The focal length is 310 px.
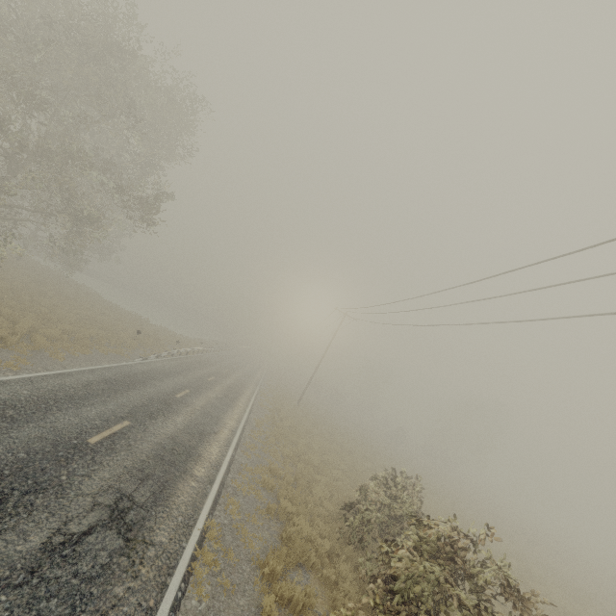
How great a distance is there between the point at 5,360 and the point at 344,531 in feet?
42.9

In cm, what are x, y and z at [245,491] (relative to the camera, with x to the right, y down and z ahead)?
(-214, 633, 1063)

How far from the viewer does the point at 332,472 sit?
17.2m

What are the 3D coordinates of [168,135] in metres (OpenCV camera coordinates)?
(-9.86, -12.25, 21.84)

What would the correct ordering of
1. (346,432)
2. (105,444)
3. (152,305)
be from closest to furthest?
(105,444) → (346,432) → (152,305)

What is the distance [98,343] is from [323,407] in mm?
34044

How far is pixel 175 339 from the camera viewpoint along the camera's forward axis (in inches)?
1300

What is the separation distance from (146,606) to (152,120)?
23.5 meters

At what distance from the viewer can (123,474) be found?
7824 millimetres

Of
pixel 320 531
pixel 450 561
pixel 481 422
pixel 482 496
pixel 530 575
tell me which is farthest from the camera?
pixel 481 422

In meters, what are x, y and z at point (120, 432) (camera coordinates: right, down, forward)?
(-5.84, 3.89, 9.61)

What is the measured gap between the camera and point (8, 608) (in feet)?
13.3

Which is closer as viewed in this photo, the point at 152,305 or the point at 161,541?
the point at 161,541

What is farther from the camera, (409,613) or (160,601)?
(409,613)

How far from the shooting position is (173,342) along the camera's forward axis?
1254 inches

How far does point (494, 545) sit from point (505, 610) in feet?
35.8

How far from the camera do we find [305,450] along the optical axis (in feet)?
62.9

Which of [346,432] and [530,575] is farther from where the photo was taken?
[346,432]

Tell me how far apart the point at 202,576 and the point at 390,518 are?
754cm
